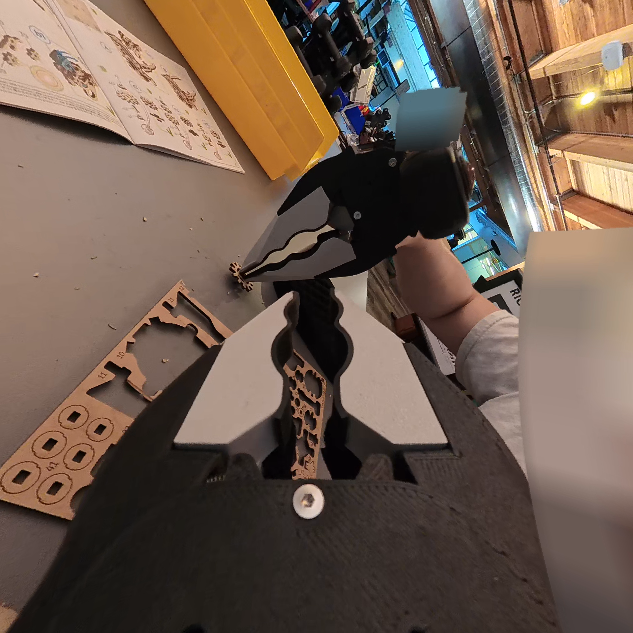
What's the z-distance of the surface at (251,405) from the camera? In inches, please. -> 2.9
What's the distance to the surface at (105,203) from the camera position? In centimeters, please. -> 17.6
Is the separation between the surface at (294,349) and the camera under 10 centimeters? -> no
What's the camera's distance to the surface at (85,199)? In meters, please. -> 0.166
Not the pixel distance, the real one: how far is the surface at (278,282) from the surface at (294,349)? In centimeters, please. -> 7.9
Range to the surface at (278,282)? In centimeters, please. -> 29.8
